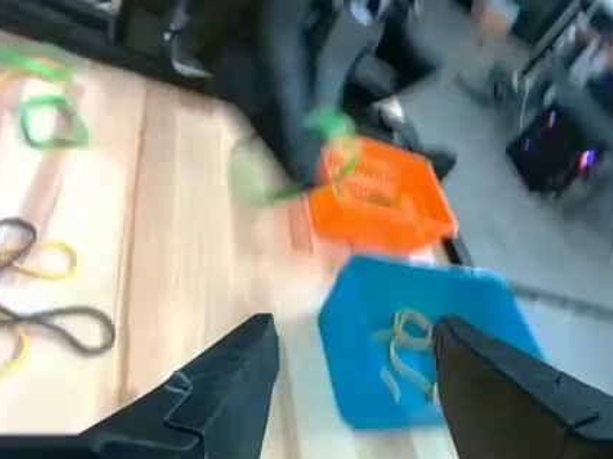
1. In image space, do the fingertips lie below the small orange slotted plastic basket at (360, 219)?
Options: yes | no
yes
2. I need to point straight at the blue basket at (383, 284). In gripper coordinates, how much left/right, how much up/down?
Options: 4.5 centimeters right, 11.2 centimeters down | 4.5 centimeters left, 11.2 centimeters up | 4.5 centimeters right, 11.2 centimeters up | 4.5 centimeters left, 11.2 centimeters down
4.5 centimeters right, 11.2 centimeters down
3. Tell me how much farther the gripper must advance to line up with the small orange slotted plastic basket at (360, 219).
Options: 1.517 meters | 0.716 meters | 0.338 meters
0.338 meters
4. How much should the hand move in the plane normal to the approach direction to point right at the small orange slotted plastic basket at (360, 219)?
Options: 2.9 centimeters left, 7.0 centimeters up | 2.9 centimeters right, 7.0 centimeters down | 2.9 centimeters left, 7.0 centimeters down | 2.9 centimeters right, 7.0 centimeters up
2.9 centimeters right, 7.0 centimeters down
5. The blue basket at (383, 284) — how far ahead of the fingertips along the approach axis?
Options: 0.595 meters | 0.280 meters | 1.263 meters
0.280 meters
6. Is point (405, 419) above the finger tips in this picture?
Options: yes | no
no
